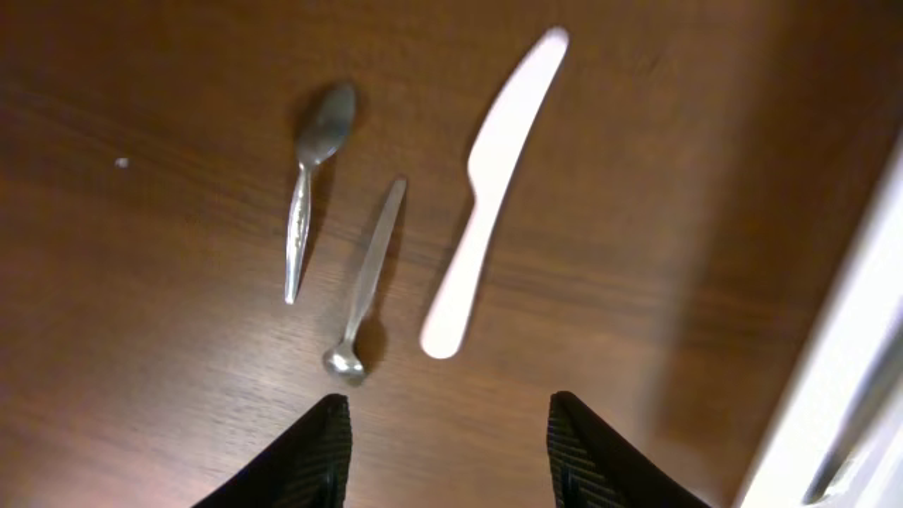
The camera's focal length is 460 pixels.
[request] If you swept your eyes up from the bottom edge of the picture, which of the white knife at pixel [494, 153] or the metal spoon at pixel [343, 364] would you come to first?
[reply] the metal spoon
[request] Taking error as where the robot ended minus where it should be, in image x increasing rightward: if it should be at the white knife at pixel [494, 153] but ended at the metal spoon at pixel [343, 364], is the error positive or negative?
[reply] negative
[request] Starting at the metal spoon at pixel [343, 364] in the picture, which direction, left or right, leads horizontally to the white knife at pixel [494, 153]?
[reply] right
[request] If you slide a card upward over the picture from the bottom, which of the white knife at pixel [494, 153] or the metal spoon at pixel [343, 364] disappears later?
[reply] the white knife
